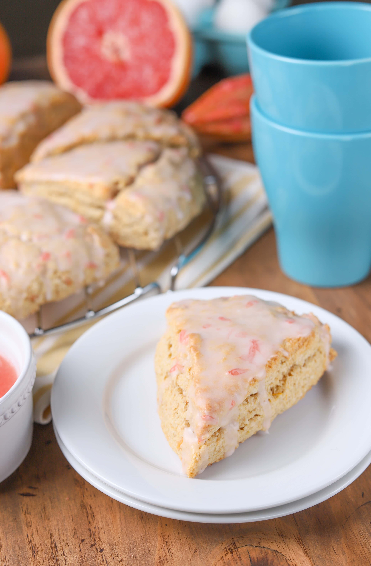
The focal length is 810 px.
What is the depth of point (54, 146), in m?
0.579
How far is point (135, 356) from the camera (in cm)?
44.7
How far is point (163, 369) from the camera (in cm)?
42.1
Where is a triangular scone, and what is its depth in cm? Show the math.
Location: (233, 372)
Opposite edges: (163, 429), (311, 314)
Apparent size = sqrt((311 - 163)^2 + (429 - 314)^2) = 187 px
Actual size: about 9.3 cm
Depth = focal length * actual size / apparent size = 810 * 9.3 / 187 = 40.3 cm
